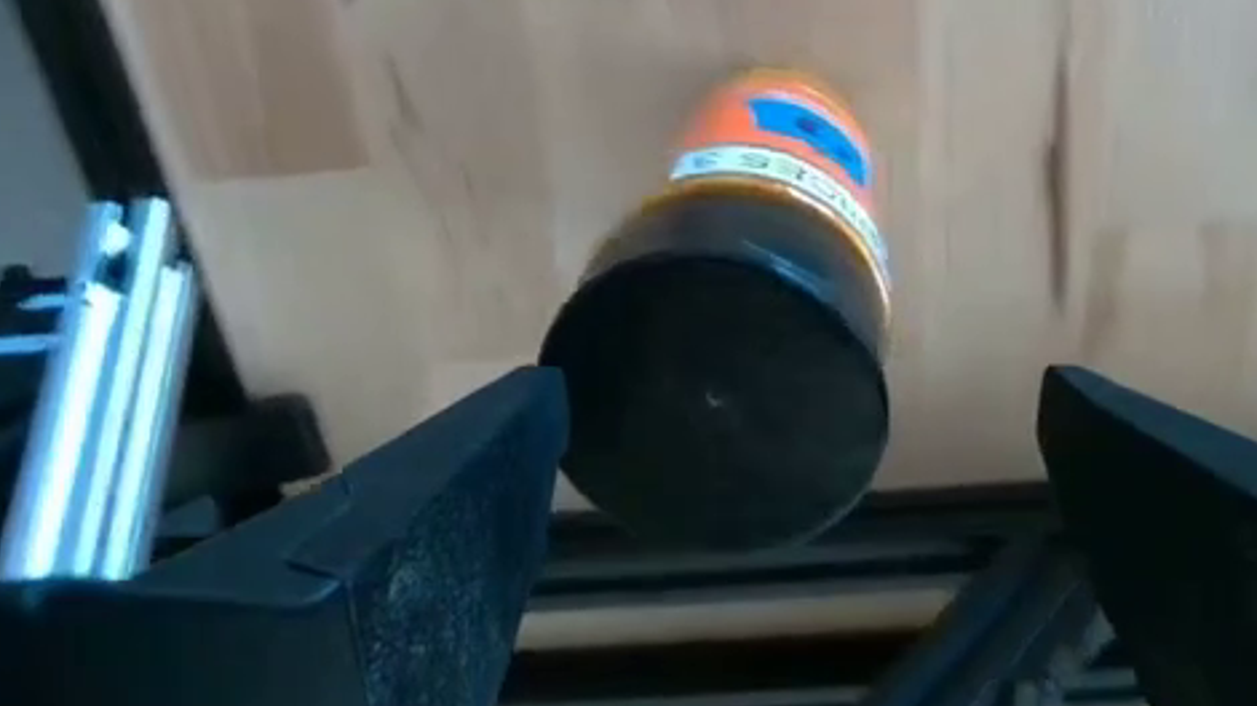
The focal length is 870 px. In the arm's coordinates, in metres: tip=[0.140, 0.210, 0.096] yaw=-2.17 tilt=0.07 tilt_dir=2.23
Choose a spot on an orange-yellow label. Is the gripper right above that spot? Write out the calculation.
Orange-yellow label: pixel (774, 132)
Spot straight below the gripper: (806, 402)
Error right in the image ≈ -0.003 m
Error up in the image ≈ 0.019 m
Image right, in the arm's axes = (cos(yaw), sin(yaw)) = (cos(-2.17), sin(-2.17)) = (-0.564, -0.826)
Image up, in the arm's axes = (-sin(yaw), cos(yaw)) = (0.826, -0.564)
Move = error right × image right + error up × image up = -0.003 × (-0.564, -0.826) + 0.019 × (0.826, -0.564) = (0.017, -0.008) m
Target = tip + move = (0.140, 0.210) + (0.017, -0.008) = (0.157, 0.202) m
Length of the move = √(0.017² + (-0.008)²) = 0.019 m
Lined up (within 0.02 m)? 0.019 < 0.02, so yes
